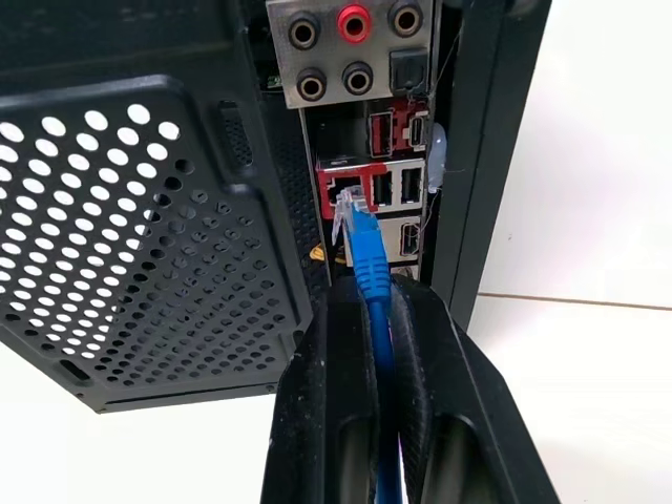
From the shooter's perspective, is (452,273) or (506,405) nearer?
(506,405)

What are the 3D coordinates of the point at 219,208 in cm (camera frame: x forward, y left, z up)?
(12.3, 3.3, 1.3)

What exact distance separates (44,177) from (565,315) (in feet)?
0.76

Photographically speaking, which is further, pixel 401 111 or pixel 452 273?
pixel 452 273

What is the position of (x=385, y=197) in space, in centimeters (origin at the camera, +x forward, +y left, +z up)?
(12.9, -1.7, 1.7)

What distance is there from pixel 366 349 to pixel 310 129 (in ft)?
0.23

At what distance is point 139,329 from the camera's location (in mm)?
156

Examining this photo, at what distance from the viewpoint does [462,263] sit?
0.481ft

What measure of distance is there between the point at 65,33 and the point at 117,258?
0.07 m

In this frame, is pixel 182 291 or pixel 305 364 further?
pixel 182 291

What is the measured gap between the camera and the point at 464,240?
0.14 metres

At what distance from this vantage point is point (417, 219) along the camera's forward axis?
135mm

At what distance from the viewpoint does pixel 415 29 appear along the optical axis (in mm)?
91

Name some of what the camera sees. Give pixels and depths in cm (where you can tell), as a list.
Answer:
- port (335, 190): 12.5 cm
- blue ethernet cable (370, 276)

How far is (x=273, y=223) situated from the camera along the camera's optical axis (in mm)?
130

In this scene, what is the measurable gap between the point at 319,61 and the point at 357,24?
0.037 feet

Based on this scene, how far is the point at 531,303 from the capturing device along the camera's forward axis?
0.720ft

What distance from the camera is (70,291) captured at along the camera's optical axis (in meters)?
0.14
